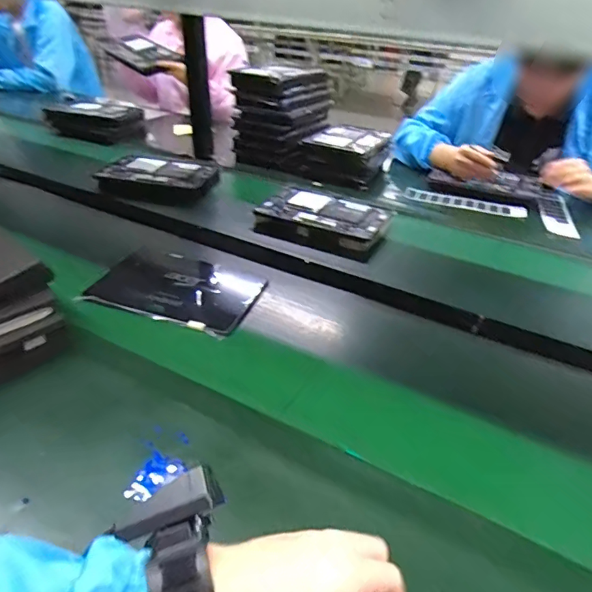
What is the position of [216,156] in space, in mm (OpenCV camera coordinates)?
(-210, -368, 1275)

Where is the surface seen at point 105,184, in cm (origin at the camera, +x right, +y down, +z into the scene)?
(-44.8, -26.2, 114.1)

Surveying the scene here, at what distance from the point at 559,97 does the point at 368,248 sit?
70.1cm

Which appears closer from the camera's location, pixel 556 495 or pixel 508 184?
pixel 556 495

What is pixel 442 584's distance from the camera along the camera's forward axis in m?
0.42

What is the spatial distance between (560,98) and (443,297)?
705 millimetres

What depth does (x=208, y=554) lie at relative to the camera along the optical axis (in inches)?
11.99

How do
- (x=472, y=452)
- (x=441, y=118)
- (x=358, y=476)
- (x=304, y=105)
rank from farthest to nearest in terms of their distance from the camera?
(x=441, y=118) > (x=304, y=105) > (x=472, y=452) > (x=358, y=476)

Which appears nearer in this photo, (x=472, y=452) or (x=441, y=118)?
(x=472, y=452)

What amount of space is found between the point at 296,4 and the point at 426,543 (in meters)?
0.48

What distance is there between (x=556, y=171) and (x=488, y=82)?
33.1cm

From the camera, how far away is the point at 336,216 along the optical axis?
3.234 ft

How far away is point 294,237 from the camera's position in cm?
97.4

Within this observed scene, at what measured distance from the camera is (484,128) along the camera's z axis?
1.30m

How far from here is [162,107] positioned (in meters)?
1.71

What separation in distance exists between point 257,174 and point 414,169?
446mm

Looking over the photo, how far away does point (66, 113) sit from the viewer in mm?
1467

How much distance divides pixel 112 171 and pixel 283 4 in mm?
900

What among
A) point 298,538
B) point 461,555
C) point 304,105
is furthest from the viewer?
point 304,105

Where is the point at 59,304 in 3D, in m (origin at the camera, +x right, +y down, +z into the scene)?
(-0.310, 0.012, 0.634)

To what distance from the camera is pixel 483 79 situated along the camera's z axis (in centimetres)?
125.6

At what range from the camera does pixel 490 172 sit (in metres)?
1.14
